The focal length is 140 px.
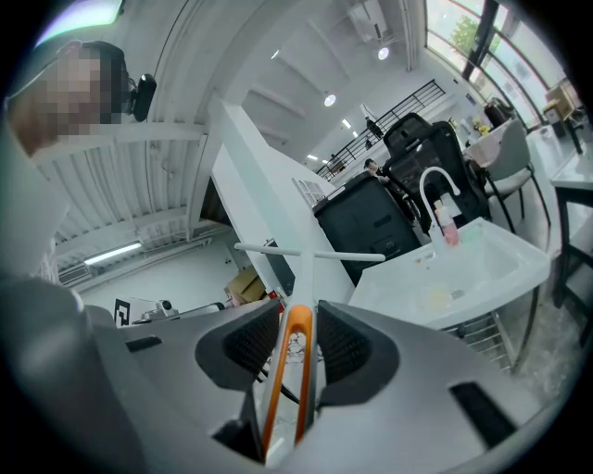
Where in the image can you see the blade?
(310, 253)

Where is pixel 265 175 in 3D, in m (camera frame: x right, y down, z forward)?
(-0.183, -0.359, 0.796)

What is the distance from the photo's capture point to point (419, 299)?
1.212 ft

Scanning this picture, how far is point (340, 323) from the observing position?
0.247 ft

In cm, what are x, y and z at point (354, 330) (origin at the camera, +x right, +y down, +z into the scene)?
(3.2, 5.2, 6.3)

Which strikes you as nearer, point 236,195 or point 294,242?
point 294,242

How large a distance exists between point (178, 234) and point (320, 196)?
3391 mm

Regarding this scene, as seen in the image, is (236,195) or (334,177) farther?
(334,177)

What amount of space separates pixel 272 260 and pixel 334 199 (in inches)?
34.22

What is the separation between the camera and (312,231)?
0.850 metres

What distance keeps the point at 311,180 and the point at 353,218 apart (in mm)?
2356

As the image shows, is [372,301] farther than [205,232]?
No

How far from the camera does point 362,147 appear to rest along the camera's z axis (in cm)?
476.6

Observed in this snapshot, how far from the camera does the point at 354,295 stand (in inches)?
24.83

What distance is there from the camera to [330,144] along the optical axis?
5.450m

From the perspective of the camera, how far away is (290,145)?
17.038 ft

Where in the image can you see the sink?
[482, 264]

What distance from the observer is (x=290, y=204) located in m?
0.826

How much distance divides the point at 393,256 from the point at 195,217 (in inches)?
119.91

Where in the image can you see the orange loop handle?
[295, 367]
